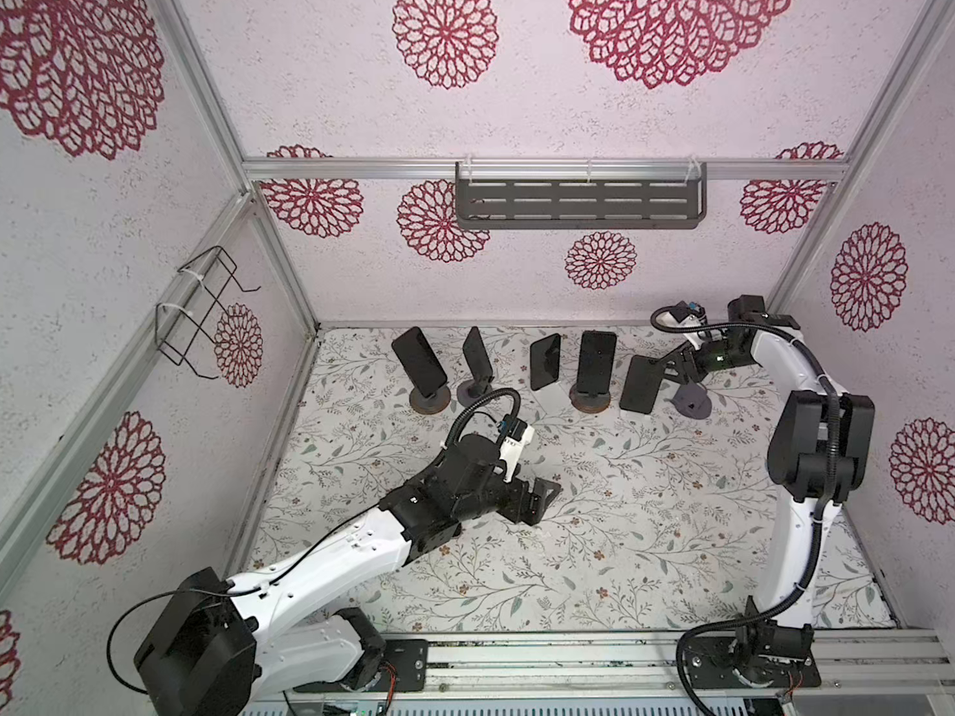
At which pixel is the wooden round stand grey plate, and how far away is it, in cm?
(589, 403), 108.1 cm
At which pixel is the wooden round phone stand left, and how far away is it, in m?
(423, 405), 1.062 m
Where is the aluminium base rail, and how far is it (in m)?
(758, 667), 0.694 m
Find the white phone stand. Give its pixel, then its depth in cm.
(554, 401), 108.5 cm
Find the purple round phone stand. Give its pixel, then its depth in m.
(468, 392), 1.089 m
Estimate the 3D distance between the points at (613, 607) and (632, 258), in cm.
75.3
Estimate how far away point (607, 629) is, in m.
0.793
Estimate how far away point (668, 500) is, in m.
0.939
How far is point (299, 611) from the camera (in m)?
0.467
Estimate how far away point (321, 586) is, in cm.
47.4
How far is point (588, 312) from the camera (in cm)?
127.6
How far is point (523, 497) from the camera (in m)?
0.690
